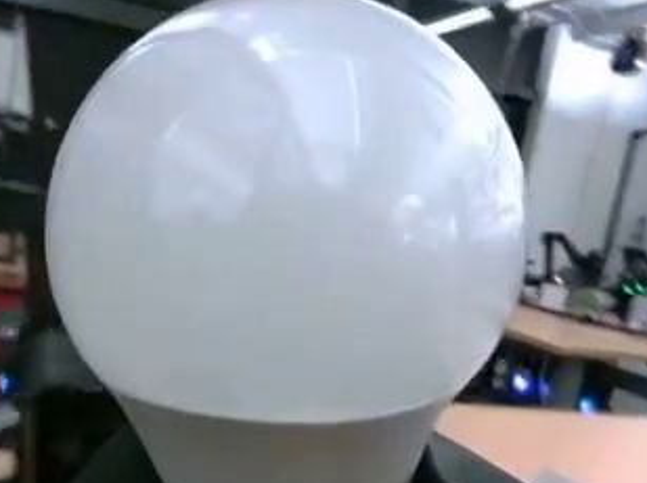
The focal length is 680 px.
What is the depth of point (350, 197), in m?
0.063
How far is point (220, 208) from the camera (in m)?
0.064
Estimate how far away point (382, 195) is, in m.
0.063
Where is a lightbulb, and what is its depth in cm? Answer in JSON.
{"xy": [285, 235], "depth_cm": 6.3}
